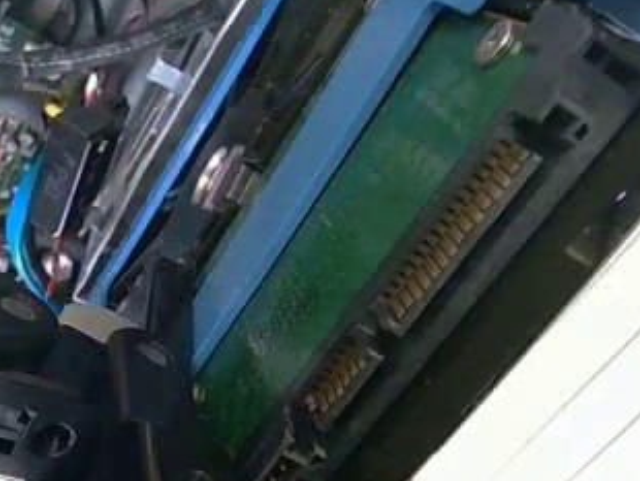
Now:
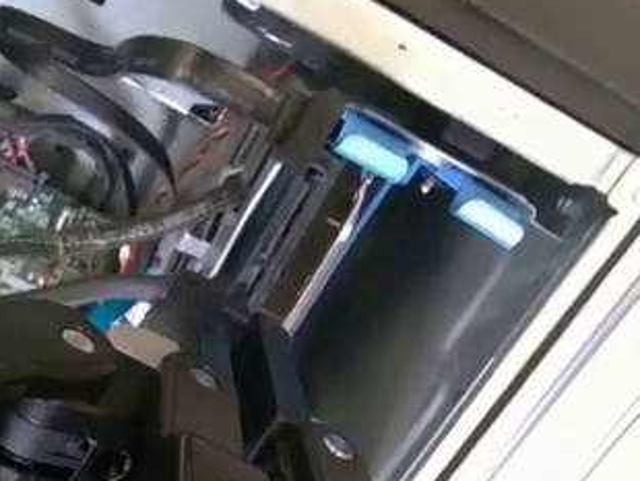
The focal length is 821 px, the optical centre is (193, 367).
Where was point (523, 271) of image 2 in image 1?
hidden
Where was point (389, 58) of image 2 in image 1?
out of view
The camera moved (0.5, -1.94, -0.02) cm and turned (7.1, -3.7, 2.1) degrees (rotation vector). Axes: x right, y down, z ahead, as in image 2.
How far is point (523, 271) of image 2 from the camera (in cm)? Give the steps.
Match in image 1: hidden, so can't triangulate
Depth by eye ≈ 20.3 cm
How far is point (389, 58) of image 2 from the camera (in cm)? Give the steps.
Match in image 1: out of view, so can't triangulate
Depth by eye ≈ 16.2 cm
